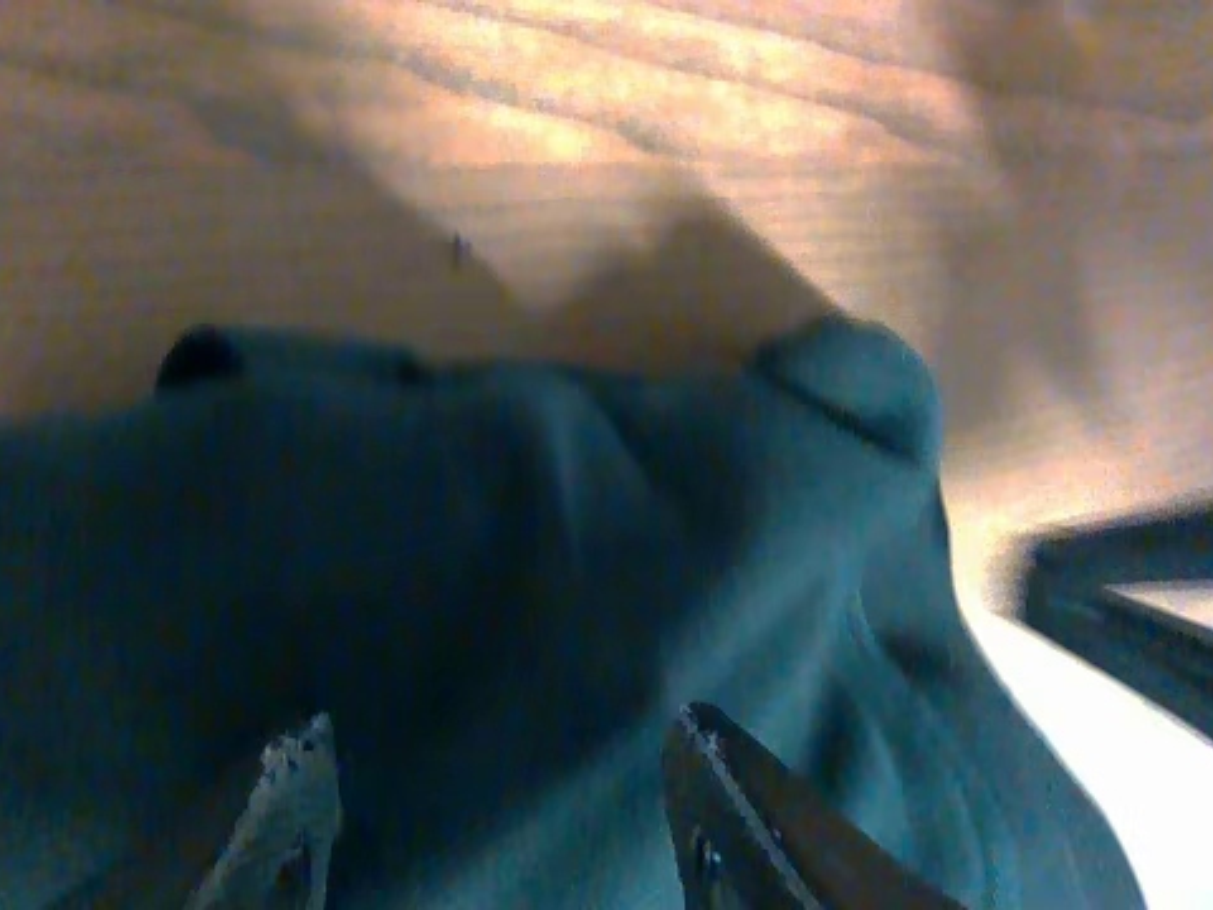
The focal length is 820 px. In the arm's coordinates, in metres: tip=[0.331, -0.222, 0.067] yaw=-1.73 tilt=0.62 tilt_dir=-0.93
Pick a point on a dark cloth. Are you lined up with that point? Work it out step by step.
Dark cloth: at (125, 620)
Spot straight below the gripper: (327, 615)
Error right in the picture: about -0.038 m
Error up in the picture: about 0.006 m
Picture right, in the arm's axes = (cos(yaw), sin(yaw)) = (cos(-1.73), sin(-1.73)) = (-0.159, -0.987)
Picture up, in the arm's axes = (-sin(yaw), cos(yaw)) = (0.987, -0.159)
Move = error right * picture right + error up * picture up = -0.038 * (-0.159, -0.987) + 0.006 * (0.987, -0.159) = (0.012, 0.037) m
Target = tip + move = (0.331, -0.222) + (0.012, 0.037) = (0.343, -0.185) m
Distance to move = sqrt(0.012^2 + 0.037^2) = 0.039 m
Lined up (within 0.02 m)? 0.039 >= 0.02, so no
